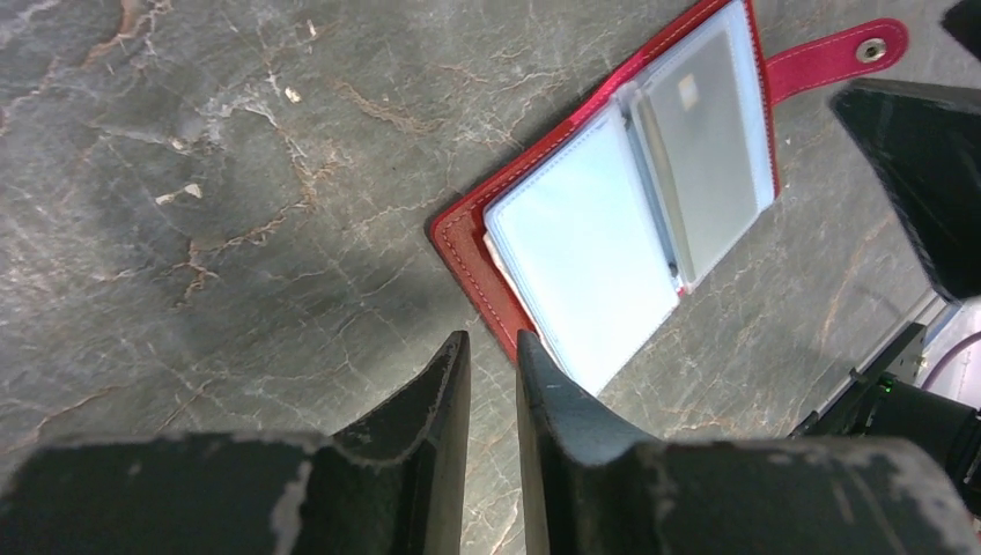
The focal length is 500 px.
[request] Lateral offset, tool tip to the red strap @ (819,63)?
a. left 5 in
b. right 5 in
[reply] b. right 5 in
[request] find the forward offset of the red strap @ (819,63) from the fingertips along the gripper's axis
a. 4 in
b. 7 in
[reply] a. 4 in
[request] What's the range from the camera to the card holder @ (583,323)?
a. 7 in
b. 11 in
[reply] a. 7 in
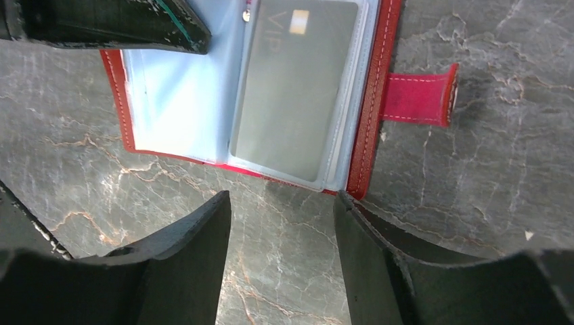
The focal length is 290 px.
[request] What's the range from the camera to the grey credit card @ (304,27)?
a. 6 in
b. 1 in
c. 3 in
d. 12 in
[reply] a. 6 in
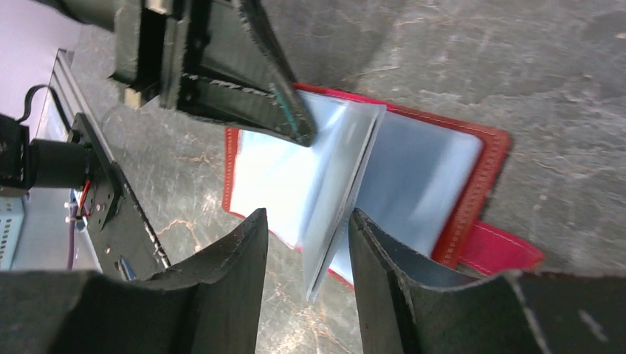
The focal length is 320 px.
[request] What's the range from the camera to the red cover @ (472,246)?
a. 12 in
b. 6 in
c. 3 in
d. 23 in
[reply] b. 6 in
